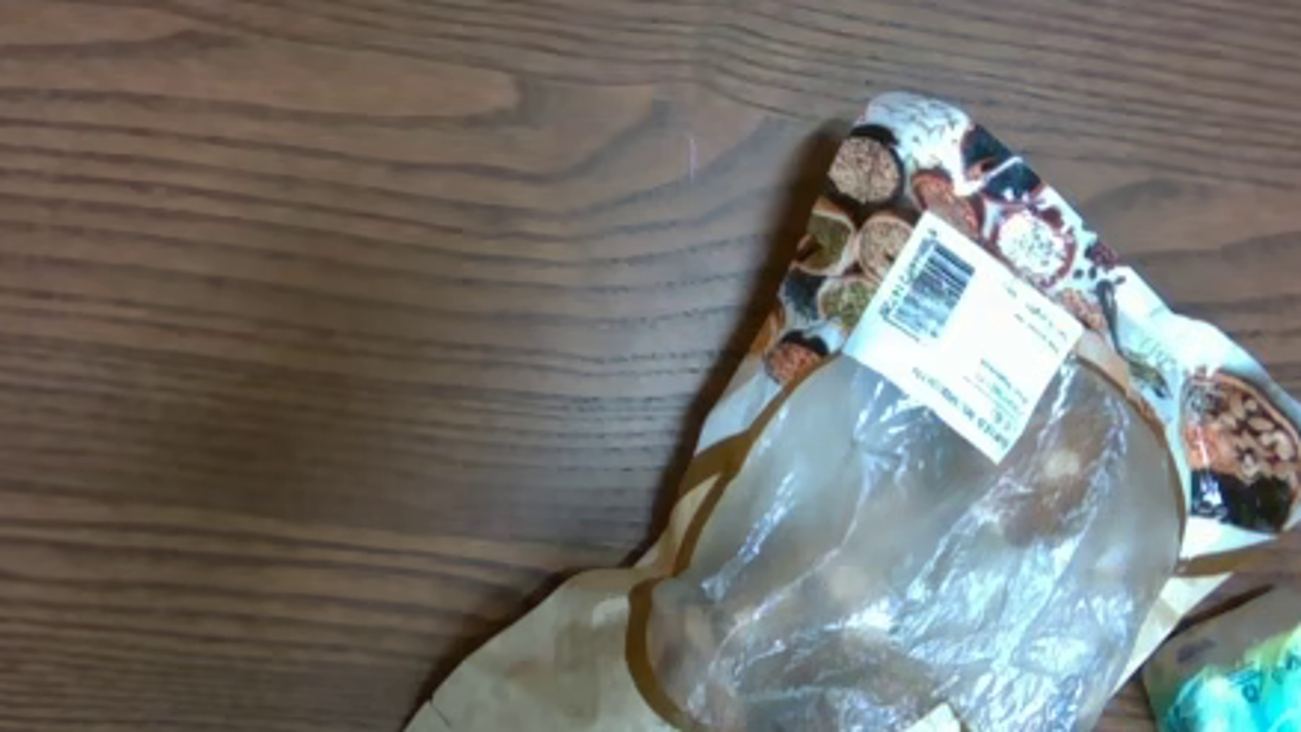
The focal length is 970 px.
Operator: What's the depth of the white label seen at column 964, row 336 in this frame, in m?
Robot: Around 0.216 meters.
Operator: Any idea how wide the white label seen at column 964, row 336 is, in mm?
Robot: Around 45 millimeters.
